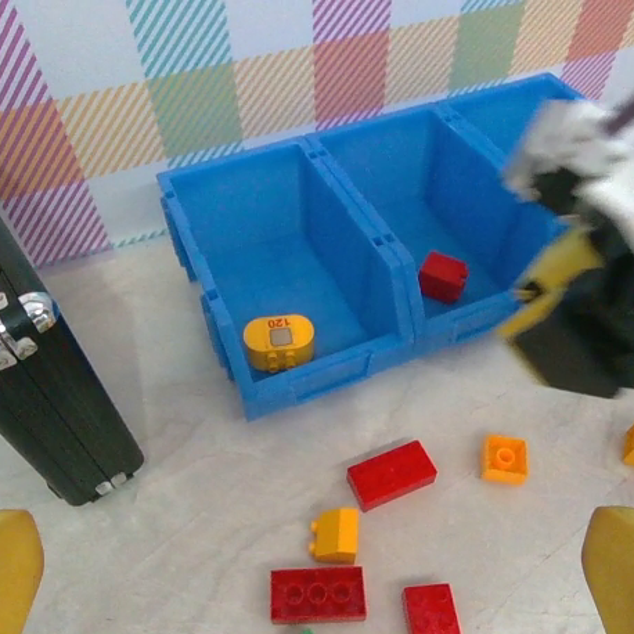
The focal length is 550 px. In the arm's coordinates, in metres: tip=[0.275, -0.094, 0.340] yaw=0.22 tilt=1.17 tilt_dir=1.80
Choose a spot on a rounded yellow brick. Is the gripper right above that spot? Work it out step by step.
Rounded yellow brick: at (276, 341)
Spot straight below the gripper: below the image
Error right in the image ~ -0.031 m
Error up in the image ~ 0.277 m
Image right, in the arm's axes = (cos(yaw), sin(yaw)) = (cos(0.22), sin(0.22)) = (0.976, 0.218)
Image up, in the arm's axes = (-sin(yaw), cos(yaw)) = (-0.218, 0.976)
Move = error right * image right + error up * image up = -0.031 * (0.976, 0.218) + 0.277 * (-0.218, 0.976) = (-0.091, 0.264) m
New position = tip + move = (0.275, -0.094) + (-0.091, 0.264) = (0.184, 0.170) m
Length of the move = sqrt((-0.091)**2 + 0.264**2) = 0.279 m
Lined up (within 0.02 m)? 0.279 >= 0.02, so no
